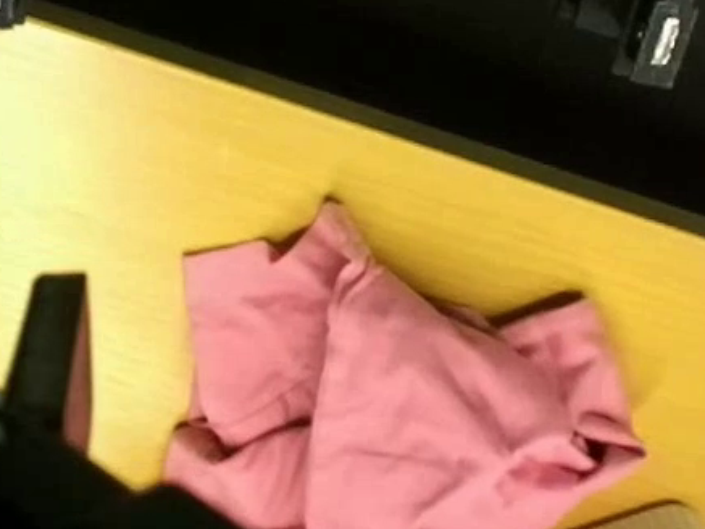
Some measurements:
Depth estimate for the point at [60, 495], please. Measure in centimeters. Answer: About 9.7 cm
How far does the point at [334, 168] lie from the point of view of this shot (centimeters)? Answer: About 53.7 cm
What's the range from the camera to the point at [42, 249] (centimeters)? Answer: About 55.5 cm
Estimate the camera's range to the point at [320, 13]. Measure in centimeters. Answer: About 122.2 cm
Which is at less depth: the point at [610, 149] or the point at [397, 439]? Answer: The point at [397, 439]
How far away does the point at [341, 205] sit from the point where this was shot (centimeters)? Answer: About 54.2 cm
